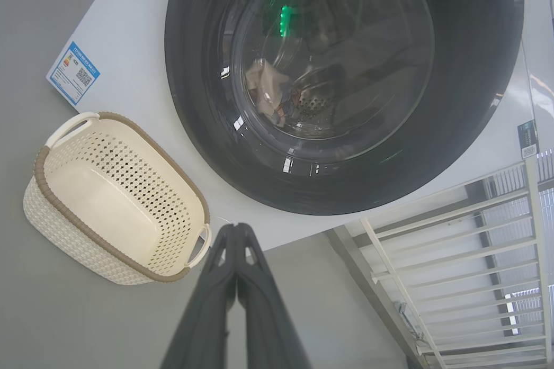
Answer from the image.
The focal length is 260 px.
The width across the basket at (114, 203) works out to 10.7 inches.
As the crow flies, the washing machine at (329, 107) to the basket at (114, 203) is 17.7 inches.
